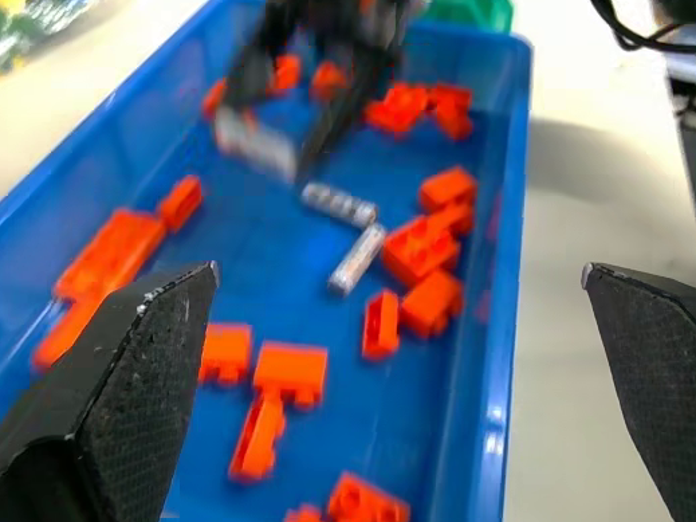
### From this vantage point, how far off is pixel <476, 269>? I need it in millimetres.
267 millimetres

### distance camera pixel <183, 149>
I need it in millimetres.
347 millimetres

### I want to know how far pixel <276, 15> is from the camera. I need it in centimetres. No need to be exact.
25 centimetres

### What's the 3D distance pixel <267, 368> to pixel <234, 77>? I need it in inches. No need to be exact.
6 inches

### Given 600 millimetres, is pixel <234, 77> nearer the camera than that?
yes

